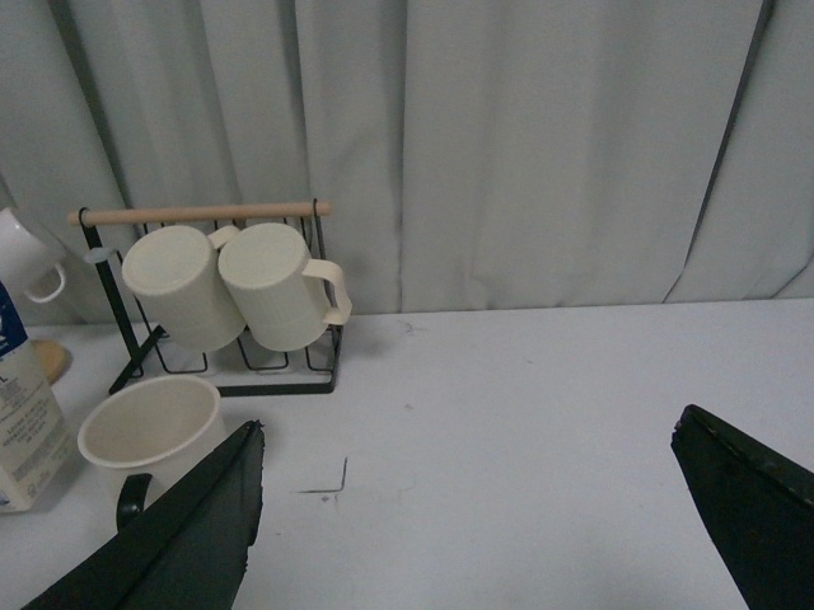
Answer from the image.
Operator: If the small white mug @ (29, 254) were in the middle of the frame, which direction, right or left, would the camera turn to put the cup @ (270, 272) there instead?
Robot: right
Operator: If x increases rightward in the image, is the image x of the cup @ (270, 272) minus the image x of the small white mug @ (29, 254) negative or positive?
Robot: positive
